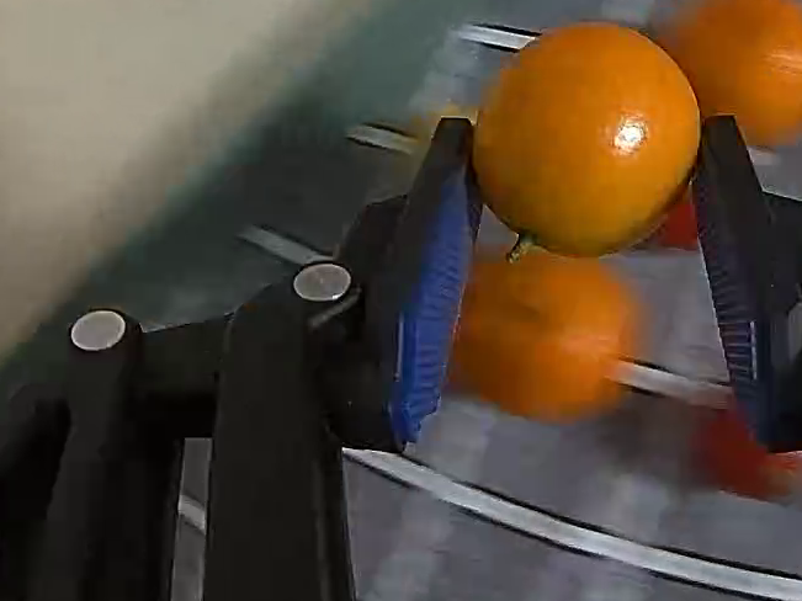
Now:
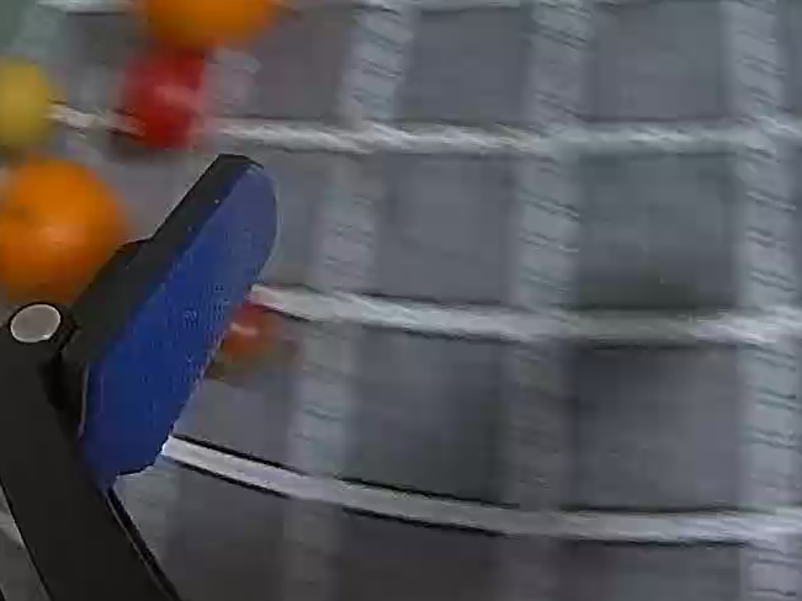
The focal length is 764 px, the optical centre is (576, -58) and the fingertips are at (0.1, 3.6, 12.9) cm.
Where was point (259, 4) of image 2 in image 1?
out of view
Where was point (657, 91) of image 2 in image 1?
out of view
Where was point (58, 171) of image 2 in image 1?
[575, 267]
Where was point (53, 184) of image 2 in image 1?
[577, 281]
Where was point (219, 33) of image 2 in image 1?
[768, 129]
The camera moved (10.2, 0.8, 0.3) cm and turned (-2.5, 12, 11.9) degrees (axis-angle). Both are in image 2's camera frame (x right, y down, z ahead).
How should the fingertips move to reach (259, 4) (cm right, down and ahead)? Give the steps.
Same point in image 1: out of view, so can't triangulate
Depth ~ 17.8 cm
Right of the camera ~ -7.9 cm
Down from the camera ~ 1.5 cm
Offset = (right, down, depth) - fingertips = (-7.9, 1.5, 17.8) - (0.1, 3.6, 12.9) = (-8.0, -2.1, 4.9) cm
Between the fingers? no
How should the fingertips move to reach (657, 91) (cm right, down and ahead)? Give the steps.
Same point in image 1: out of view, so can't triangulate
Depth ~ 15.9 cm
Right of the camera = (x - centre x) * depth / focal length = (657 - 576) * 15.9 / 764 = 1.7 cm
Down from the camera = (y - centre y) * depth / focal length = (91 - (-58)) * 15.9 / 764 = 3.1 cm
Offset = (right, down, depth) - fingertips = (1.7, 3.1, 15.9) - (0.1, 3.6, 12.9) = (1.6, -0.5, 3.0) cm
Between the fingers? no
